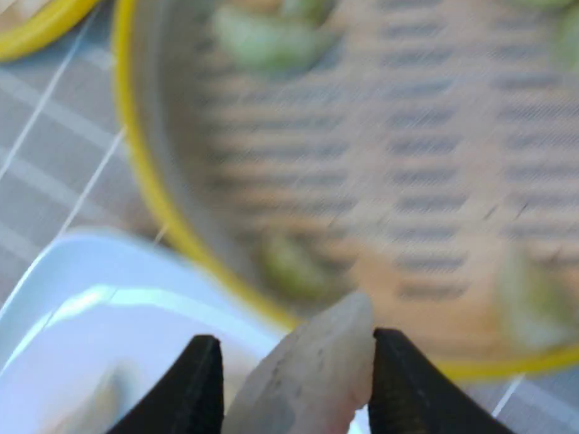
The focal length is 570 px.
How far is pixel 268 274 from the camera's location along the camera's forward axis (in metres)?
0.26

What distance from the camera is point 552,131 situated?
0.27 meters

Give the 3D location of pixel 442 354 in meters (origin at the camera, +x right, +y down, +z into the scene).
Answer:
(0.066, 0.060, 0.250)

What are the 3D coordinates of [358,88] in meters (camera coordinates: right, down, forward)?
(0.033, -0.061, 0.274)

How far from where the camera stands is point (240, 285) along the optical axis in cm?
24.4

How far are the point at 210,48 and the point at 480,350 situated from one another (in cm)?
18.5

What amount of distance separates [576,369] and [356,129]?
0.16 m

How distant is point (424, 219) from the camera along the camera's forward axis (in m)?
0.27

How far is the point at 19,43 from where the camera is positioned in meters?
0.29

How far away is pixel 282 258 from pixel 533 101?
134 mm

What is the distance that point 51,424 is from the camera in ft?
0.99

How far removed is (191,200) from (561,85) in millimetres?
176

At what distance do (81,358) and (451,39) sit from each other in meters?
0.25

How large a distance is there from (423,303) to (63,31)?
22.9 centimetres

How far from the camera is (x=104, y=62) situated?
1.001ft

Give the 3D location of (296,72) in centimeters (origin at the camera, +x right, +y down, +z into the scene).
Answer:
(0.3, -6.9, 27.4)

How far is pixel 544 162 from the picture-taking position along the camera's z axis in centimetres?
26.6

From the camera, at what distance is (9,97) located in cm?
30.9
